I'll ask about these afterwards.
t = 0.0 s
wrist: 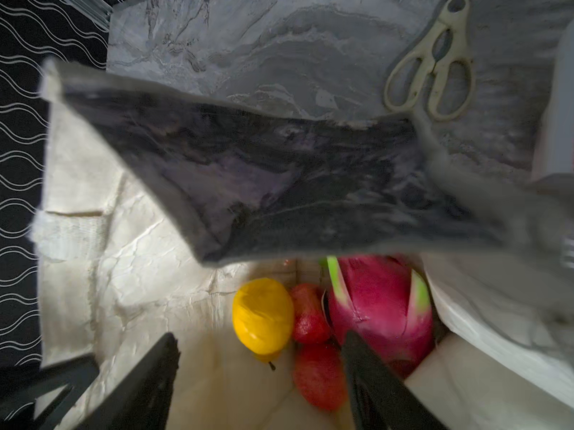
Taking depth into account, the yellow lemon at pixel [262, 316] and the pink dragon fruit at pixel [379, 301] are 4.1 inches apart.
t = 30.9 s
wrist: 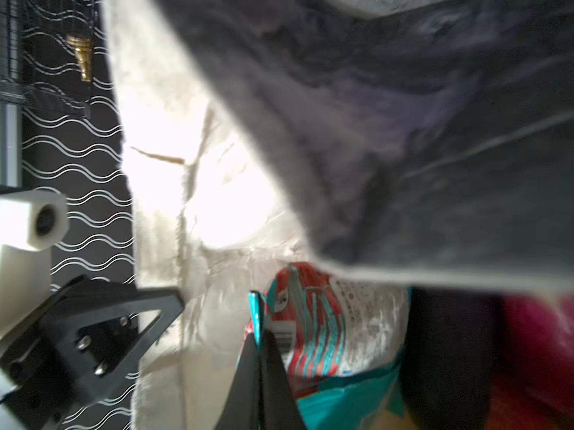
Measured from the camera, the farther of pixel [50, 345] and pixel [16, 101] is pixel [16, 101].
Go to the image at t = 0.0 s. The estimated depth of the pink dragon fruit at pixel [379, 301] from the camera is 8.1 inches.
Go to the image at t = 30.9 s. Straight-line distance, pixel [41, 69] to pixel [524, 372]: 25.0 inches.
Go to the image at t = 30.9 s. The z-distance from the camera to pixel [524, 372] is 5.6 inches.
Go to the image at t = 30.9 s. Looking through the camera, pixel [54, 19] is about 13.7 inches away.
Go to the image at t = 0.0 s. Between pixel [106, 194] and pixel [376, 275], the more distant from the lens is pixel [376, 275].
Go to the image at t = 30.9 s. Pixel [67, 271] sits 15.9 inches from the camera.
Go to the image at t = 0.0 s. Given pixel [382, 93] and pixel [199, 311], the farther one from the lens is pixel [382, 93].
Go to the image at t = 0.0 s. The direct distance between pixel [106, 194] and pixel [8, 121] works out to 19.9 inches.
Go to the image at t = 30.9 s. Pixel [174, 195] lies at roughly 5.0 inches from the camera.
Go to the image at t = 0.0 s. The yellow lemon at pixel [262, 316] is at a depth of 9.1 inches.
